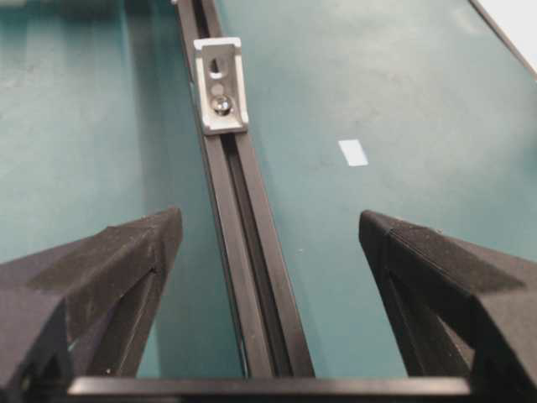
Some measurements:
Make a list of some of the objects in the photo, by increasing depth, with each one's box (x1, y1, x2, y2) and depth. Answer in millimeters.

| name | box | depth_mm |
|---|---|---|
| black aluminum extrusion rail | [177, 0, 315, 377] | 162 |
| silver metal corner bracket | [194, 38, 248, 135] | 221 |
| white tape piece | [338, 139, 368, 166] | 271 |

